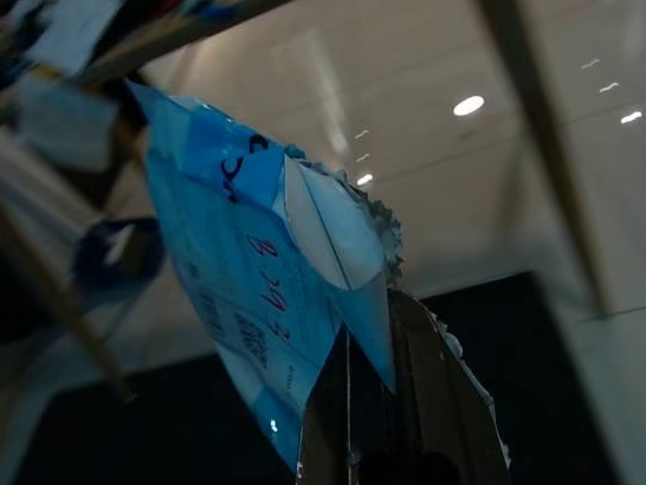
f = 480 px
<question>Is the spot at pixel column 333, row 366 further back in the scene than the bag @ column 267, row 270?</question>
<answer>No</answer>
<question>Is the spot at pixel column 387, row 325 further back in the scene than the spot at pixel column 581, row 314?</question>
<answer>No</answer>
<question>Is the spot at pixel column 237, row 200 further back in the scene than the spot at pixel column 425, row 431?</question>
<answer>Yes</answer>
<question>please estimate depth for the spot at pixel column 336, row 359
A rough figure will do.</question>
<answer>About 8 centimetres</answer>
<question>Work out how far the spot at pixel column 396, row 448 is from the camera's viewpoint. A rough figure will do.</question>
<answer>About 7 centimetres</answer>
